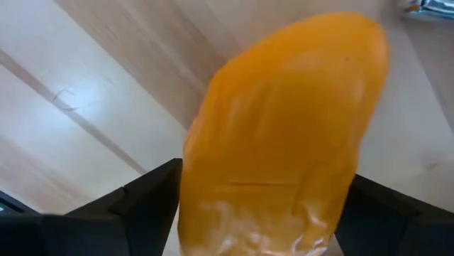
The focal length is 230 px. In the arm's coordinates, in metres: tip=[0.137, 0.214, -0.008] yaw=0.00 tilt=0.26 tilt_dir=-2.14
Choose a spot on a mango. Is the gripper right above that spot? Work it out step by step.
Mango: at (284, 135)
Spot straight below the gripper: (249, 168)
Error right in the picture ~ 0.009 m
Error up in the picture ~ 0.036 m
Picture right, in the arm's axes = (cos(yaw), sin(yaw)) = (cos(0.00), sin(0.00)) = (1.000, 0.000)
Picture up, in the arm's axes = (-sin(yaw), cos(yaw)) = (0.000, 1.000)
Move = error right * picture right + error up * picture up = 0.009 * (1.000, 0.000) + 0.036 * (0.000, 1.000) = (0.009, 0.036) m
New position = tip + move = (0.137, 0.214) + (0.009, 0.036) = (0.146, 0.250) m
Length of the move = sqrt(0.009**2 + 0.036**2) = 0.037 m
Lined up (within 0.02 m)? 0.037 >= 0.02, so no
